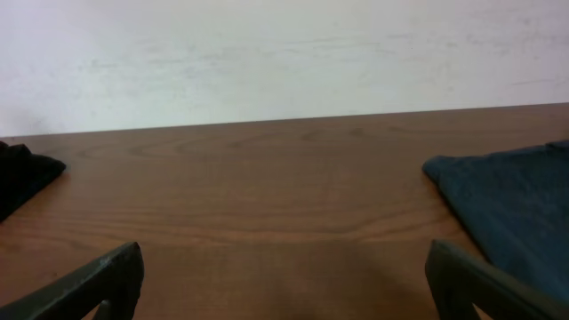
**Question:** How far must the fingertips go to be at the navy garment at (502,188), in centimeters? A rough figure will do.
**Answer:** Roughly 35 centimetres

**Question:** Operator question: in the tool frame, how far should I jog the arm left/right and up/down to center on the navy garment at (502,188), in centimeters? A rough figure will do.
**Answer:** Right: 26 centimetres, then down: 10 centimetres

